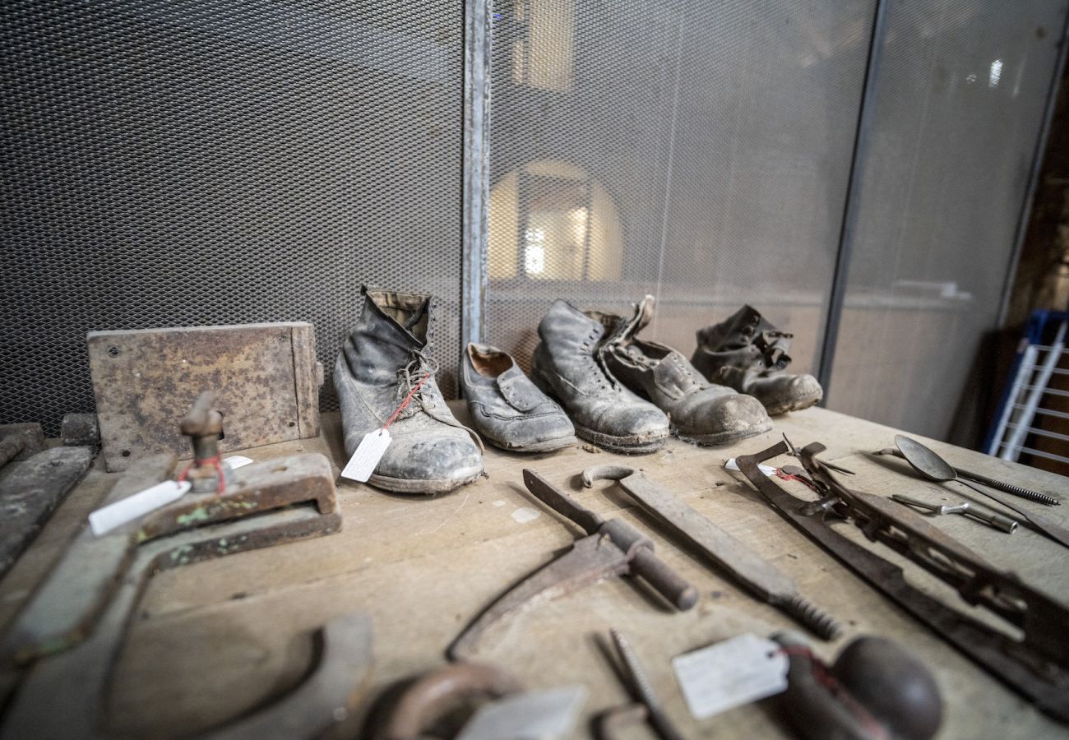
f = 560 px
the rusty iron tool seen at column 580, row 565 compared to the laced leather boot seen at column 385, row 388, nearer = The rusty iron tool
depth of the point at column 203, row 53 = 81.4 centimetres
depth to the white paper tag seen at column 730, row 674 = 43.0 centimetres
3D dist the laced leather boot seen at column 385, row 388 to the rusty iron tool seen at column 580, row 565 = 41.4 centimetres
